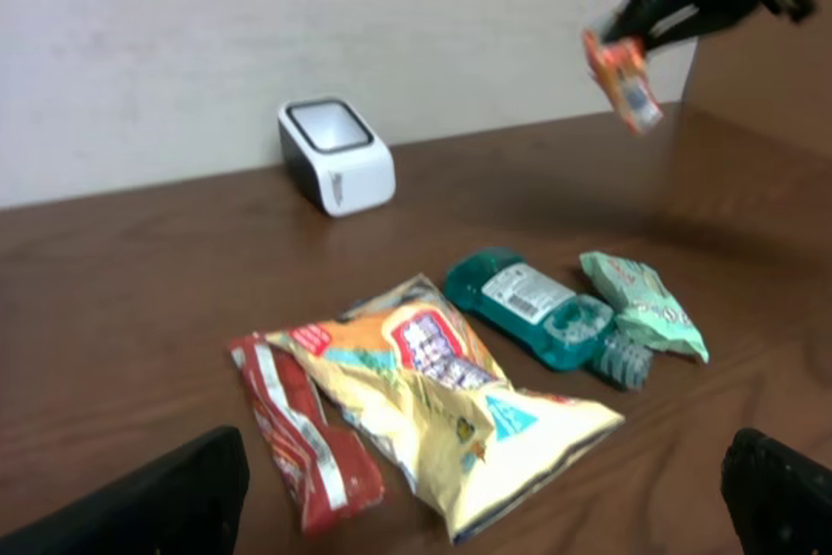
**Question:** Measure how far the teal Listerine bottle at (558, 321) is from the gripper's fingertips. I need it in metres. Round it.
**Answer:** 0.28m

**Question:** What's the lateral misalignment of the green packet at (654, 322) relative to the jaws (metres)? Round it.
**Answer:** 0.13m right

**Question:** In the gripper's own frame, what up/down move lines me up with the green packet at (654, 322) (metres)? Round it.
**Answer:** 0.13m down

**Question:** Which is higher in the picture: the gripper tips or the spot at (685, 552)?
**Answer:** the gripper tips

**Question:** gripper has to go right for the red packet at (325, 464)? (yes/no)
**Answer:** no

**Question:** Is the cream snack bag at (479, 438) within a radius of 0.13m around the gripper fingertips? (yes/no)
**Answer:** no

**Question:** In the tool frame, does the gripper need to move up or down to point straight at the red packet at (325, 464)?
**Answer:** down

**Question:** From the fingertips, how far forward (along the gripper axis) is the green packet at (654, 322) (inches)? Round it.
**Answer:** 10in

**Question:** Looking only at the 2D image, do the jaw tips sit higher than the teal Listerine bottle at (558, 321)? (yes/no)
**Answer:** no

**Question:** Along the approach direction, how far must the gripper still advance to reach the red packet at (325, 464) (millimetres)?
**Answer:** 124mm

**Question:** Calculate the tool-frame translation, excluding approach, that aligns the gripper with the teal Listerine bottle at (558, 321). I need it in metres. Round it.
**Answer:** 0.06m right, 0.12m down

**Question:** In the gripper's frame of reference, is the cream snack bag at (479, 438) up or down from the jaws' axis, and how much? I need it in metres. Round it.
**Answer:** 0.11m down

